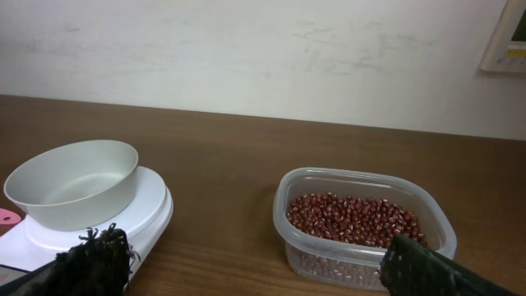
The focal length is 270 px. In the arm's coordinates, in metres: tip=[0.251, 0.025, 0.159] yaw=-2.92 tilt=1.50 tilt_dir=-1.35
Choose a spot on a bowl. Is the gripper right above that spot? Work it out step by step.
Bowl: at (71, 186)
Going straight down, the gripper lands: below the picture
Offset right in the picture ≈ -0.228 m
Offset up in the picture ≈ 0.189 m
Picture right, in the arm's axes = (cos(yaw), sin(yaw)) = (cos(-2.92), sin(-2.92)) = (-0.976, -0.220)
Picture up, in the arm's axes = (-sin(yaw), cos(yaw)) = (0.220, -0.976)
Move = offset right × picture right + offset up × picture up = -0.228 × (-0.976, -0.220) + 0.189 × (0.220, -0.976) = (0.264, -0.134) m
Target = tip + move = (0.251, 0.025) + (0.264, -0.134) = (0.515, -0.109) m
Distance to move = √(0.264² + (-0.134)²) = 0.296 m
Lined up (within 0.02 m)? 0.296 ≥ 0.02, so no
